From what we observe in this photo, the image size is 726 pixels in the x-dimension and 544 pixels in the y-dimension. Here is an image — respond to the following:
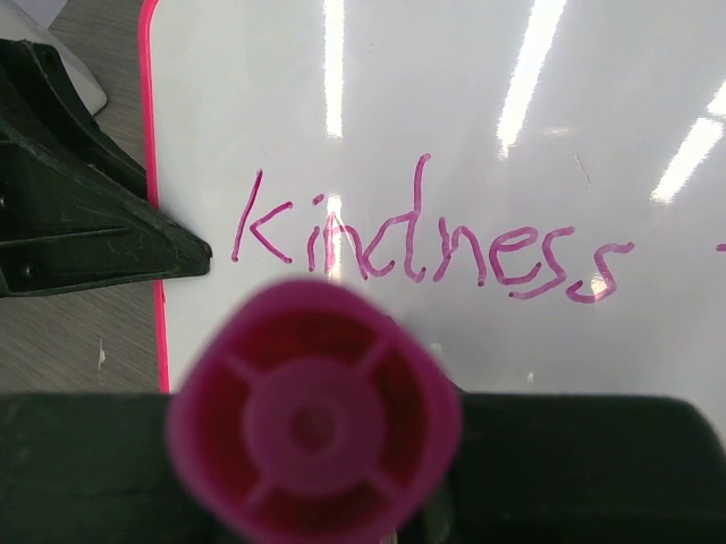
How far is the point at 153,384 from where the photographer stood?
12.61 inches

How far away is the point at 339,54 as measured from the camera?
0.159 meters

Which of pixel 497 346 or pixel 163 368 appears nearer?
pixel 497 346

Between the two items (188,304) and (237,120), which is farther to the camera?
(188,304)

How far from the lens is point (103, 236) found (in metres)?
0.189

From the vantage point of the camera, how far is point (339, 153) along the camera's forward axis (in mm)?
167

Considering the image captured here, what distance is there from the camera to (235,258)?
195mm

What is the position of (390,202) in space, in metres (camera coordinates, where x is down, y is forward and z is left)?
(-0.026, 0.164, -0.010)

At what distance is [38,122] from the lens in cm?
17.6

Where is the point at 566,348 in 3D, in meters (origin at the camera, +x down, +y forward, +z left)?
(0.027, 0.152, -0.070)

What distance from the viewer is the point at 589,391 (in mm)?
157

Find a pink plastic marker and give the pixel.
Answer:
(313, 419)

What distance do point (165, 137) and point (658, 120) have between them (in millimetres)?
188

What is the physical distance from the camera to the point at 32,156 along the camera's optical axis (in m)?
0.175

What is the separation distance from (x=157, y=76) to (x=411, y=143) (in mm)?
118

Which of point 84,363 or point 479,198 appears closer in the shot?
point 479,198

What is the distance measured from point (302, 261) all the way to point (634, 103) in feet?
0.416

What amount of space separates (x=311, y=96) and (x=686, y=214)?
0.430ft
